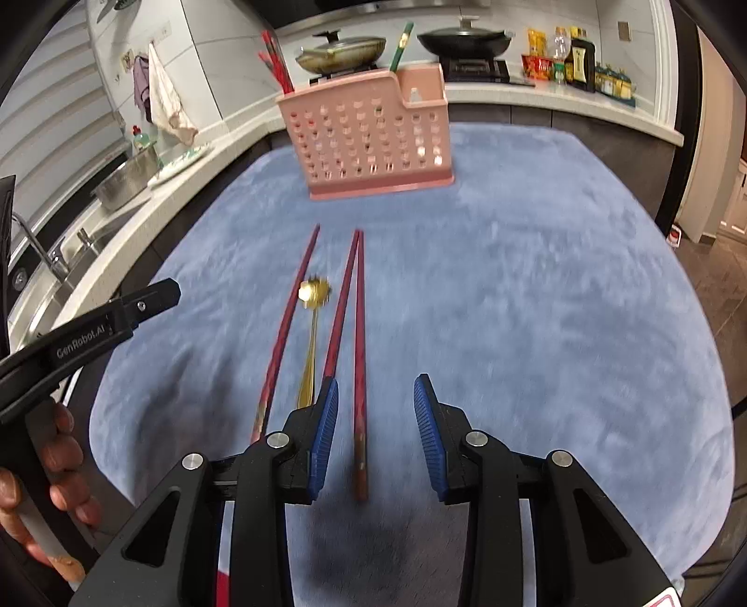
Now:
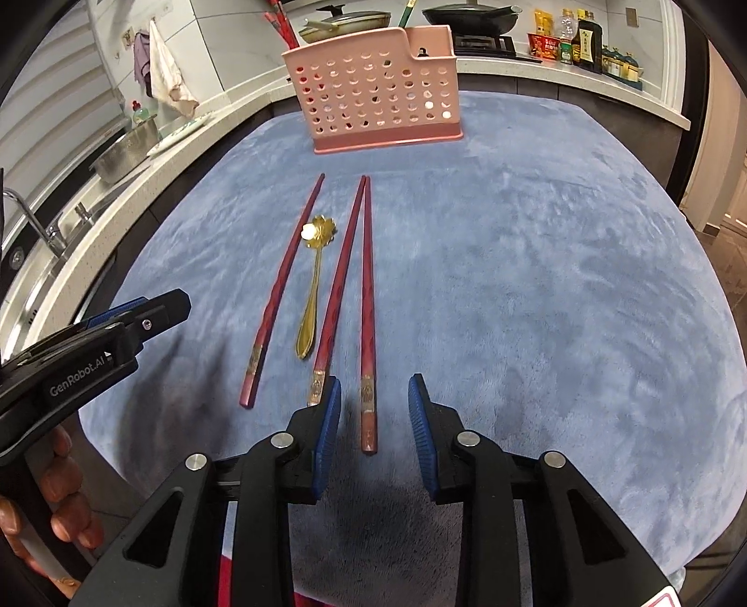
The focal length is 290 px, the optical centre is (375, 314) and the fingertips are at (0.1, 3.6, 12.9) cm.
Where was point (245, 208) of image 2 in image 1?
[244, 256]
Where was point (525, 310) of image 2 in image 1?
[503, 374]
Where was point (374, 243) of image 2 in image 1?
[366, 304]
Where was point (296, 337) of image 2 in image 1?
[297, 397]
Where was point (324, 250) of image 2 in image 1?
[320, 311]
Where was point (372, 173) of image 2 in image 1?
[365, 226]
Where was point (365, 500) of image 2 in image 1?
[358, 538]
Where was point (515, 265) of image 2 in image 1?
[497, 327]
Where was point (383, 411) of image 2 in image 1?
[373, 467]
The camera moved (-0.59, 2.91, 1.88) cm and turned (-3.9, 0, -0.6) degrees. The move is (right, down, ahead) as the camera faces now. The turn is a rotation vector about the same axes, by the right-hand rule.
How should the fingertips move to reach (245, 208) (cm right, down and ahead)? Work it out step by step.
Same point in image 1: (244, 256)
Lens distortion: too large to triangulate
Estimated depth ≈ 28.2 cm
Right of the camera ≈ -14.4 cm
Down from the camera ≈ -11.7 cm
Offset = (right, down, depth) - fingertips = (-14.4, -11.7, 28.2) - (0.1, 3.6, 12.9) = (-14.5, -15.3, 15.3) cm
Is that point where the fingertips would close? no
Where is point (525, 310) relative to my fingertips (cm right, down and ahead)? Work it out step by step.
Same point in image 1: (503, 374)
Lens distortion: too large to triangulate
Estimated depth ≈ 15.2 cm
Right of the camera ≈ 8.7 cm
Down from the camera ≈ -0.2 cm
Offset = (right, down, depth) - fingertips = (8.7, -0.2, 15.2) - (0.1, 3.6, 12.9) = (8.6, -3.8, 2.3) cm
Is that point where the fingertips would close? no
